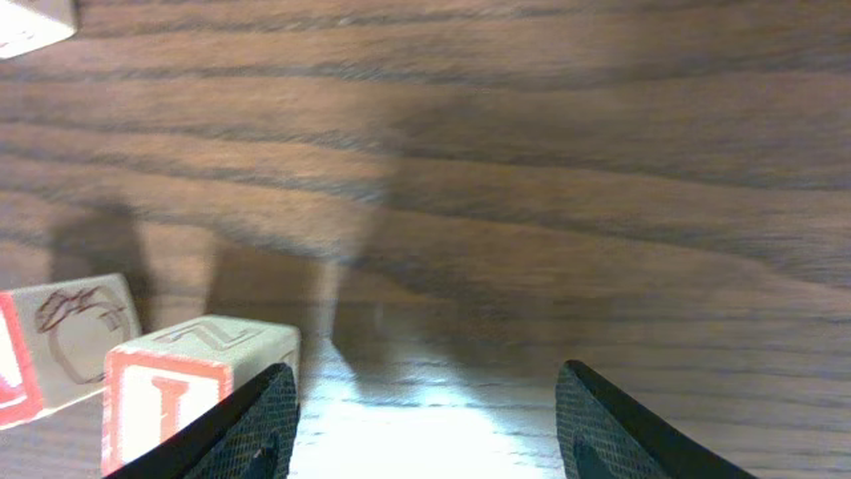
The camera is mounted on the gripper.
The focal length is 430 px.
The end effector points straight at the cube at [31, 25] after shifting 10.7 centimetres left and 7.5 centimetres up.
